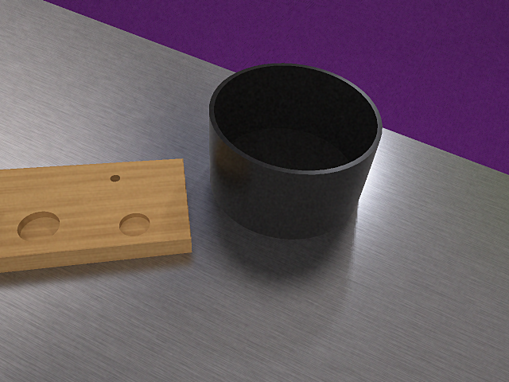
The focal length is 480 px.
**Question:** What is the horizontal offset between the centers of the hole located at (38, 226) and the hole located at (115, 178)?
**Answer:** 5.6 centimeters.

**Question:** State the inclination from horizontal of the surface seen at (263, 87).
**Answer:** 90 deg.

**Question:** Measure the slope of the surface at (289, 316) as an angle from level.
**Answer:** 0 deg.

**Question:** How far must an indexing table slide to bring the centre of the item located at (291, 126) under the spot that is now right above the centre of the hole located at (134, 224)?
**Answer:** 11.6 centimeters.

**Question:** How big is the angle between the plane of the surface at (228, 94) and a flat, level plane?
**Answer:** 90 deg.

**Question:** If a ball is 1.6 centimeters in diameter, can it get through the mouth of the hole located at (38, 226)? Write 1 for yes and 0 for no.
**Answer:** 1

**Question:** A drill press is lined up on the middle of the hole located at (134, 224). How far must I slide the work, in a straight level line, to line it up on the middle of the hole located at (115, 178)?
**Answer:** 4.3 centimeters.

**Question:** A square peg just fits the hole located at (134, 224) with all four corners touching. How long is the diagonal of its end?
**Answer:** 1.8 centimeters.

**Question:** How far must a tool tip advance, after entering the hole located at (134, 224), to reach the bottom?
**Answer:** 0.4 centimeters.

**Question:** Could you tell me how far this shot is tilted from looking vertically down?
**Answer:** 43 deg.

